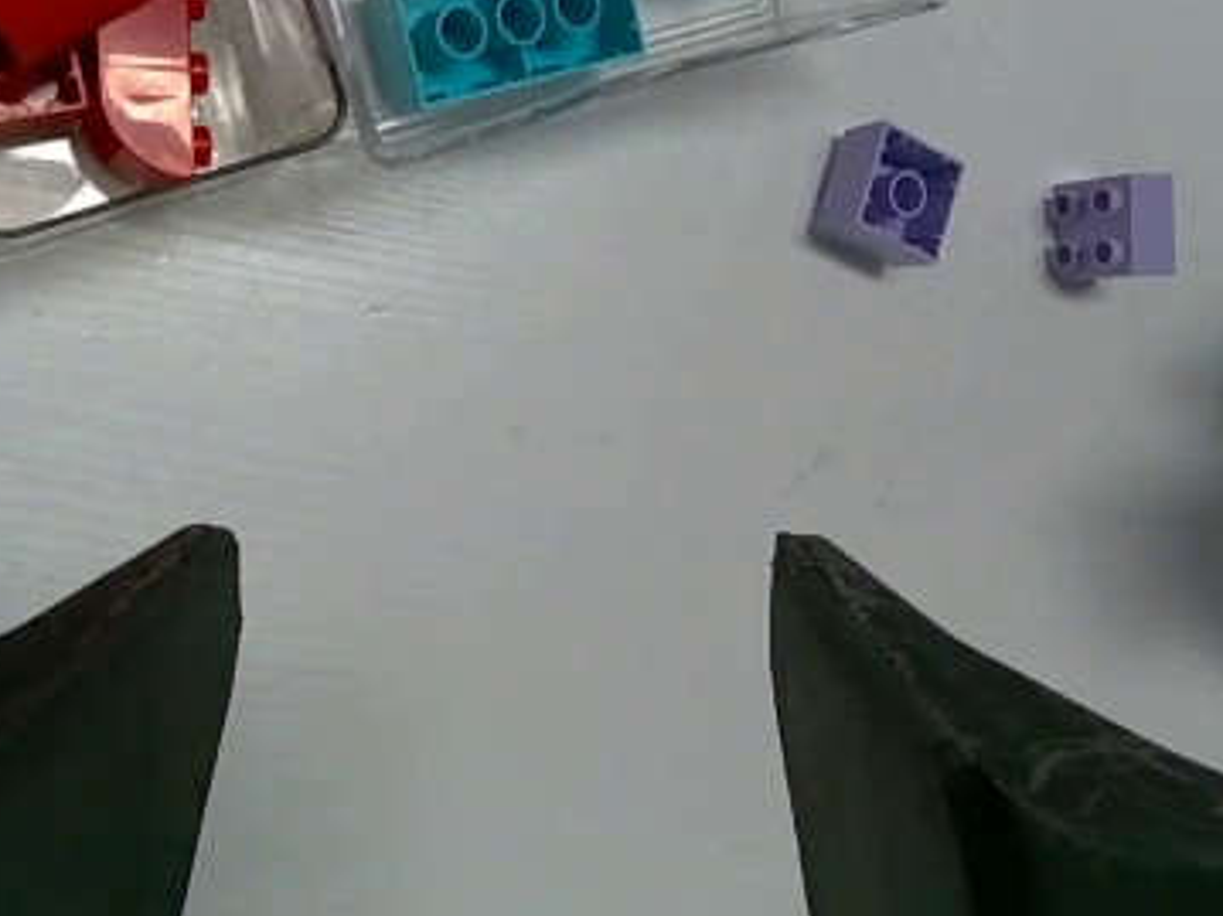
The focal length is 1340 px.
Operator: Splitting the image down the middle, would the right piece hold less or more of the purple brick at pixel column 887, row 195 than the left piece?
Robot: More
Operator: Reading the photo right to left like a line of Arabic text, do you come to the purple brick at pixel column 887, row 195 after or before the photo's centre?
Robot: Before
